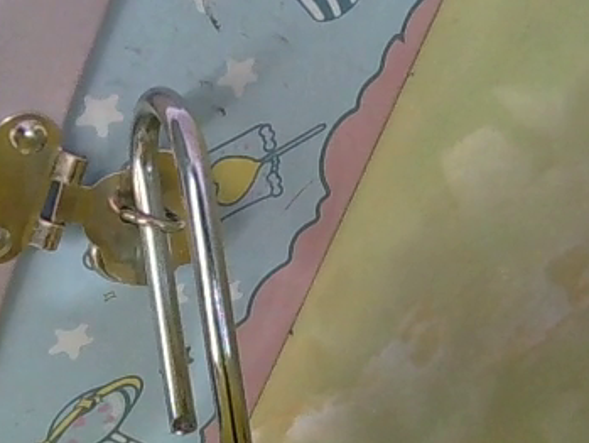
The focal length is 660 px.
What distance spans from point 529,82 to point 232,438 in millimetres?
73

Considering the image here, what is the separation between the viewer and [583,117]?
99mm

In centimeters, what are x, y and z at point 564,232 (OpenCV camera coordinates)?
(4.1, 0.2, 9.8)

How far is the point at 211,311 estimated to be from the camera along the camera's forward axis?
81mm

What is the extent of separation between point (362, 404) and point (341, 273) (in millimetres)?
26

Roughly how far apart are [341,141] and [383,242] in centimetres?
2.1

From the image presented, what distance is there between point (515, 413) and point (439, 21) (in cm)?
7.3

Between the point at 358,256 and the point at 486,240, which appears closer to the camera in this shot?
the point at 486,240

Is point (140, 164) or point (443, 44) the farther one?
point (443, 44)

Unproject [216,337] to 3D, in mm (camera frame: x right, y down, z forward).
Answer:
(-9, 14, 81)

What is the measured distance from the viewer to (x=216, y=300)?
0.265 ft

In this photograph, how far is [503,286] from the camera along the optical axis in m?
0.104

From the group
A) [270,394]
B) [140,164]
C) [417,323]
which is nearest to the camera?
[140,164]

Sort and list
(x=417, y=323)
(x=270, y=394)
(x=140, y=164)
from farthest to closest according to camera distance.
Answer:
1. (x=270, y=394)
2. (x=417, y=323)
3. (x=140, y=164)

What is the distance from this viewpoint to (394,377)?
0.381 feet

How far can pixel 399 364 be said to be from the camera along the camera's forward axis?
4.57 inches

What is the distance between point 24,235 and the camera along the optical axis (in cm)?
9.5

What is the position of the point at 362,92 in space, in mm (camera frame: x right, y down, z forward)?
(13, -24, 125)

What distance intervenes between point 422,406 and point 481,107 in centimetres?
5.3

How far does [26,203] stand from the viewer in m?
0.093

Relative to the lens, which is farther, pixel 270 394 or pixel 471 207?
pixel 270 394

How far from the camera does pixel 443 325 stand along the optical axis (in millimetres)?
111
